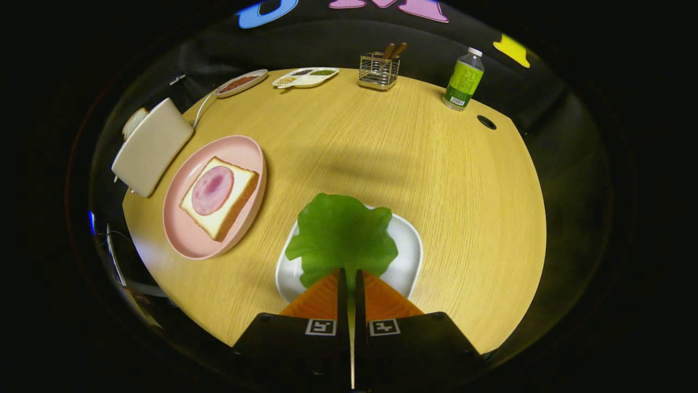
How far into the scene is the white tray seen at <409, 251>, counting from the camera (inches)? 7.1 in
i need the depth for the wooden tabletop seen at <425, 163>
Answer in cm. 23.8 cm
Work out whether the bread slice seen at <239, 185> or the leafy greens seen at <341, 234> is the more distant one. the bread slice
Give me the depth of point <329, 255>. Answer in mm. 161 mm
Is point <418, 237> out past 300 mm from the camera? no
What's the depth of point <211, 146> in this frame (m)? 0.221 m
